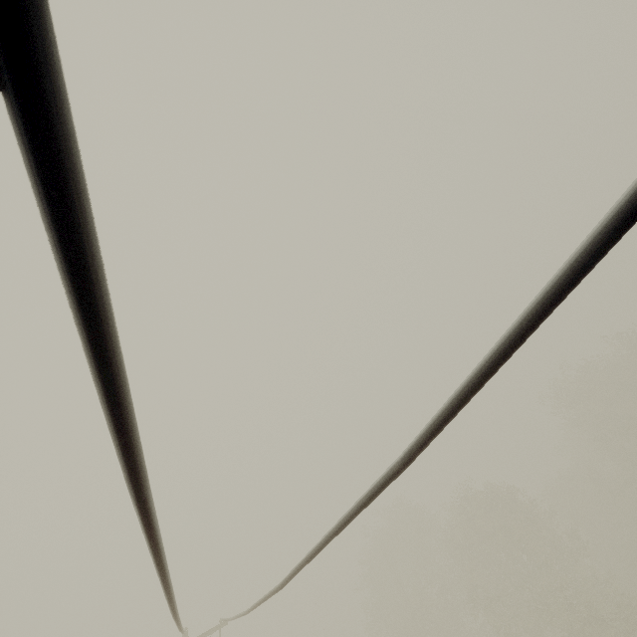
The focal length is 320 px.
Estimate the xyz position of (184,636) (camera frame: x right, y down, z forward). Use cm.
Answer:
(-499, 1185, 1187)

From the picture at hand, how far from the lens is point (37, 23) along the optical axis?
402 mm

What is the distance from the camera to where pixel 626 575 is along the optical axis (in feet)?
107

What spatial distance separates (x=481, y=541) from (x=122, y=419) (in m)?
35.0

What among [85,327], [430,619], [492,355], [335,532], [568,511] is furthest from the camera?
[568,511]

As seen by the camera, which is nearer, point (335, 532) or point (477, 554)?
point (335, 532)

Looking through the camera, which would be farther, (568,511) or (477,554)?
(568,511)

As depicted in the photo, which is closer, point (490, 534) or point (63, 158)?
point (63, 158)

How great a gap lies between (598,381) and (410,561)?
27.6m

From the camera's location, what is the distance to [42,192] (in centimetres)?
52

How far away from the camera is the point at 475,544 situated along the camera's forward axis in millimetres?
26719

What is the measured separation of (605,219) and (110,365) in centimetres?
141

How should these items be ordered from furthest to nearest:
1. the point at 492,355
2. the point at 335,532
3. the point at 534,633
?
1. the point at 534,633
2. the point at 335,532
3. the point at 492,355

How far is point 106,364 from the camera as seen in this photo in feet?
2.57

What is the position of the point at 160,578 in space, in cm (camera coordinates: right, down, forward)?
(-119, 197, 241)

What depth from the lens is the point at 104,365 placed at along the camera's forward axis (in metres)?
0.78

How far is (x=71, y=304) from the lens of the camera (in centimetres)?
67

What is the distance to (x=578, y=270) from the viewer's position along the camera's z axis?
0.98 m

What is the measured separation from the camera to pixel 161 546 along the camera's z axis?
6.26 feet
